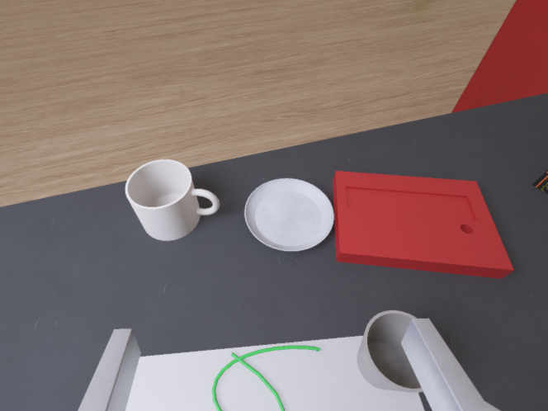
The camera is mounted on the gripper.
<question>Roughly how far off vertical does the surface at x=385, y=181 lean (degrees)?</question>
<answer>90</answer>
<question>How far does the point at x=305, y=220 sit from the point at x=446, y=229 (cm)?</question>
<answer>19.5</answer>
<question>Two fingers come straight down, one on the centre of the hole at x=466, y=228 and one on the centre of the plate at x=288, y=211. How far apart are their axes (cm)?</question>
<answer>24.8</answer>
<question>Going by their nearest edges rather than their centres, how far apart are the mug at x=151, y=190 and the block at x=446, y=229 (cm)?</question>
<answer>17.4</answer>
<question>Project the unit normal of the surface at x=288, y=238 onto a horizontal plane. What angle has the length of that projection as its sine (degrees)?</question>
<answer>0</answer>
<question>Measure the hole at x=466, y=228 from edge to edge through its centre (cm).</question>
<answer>1.6</answer>
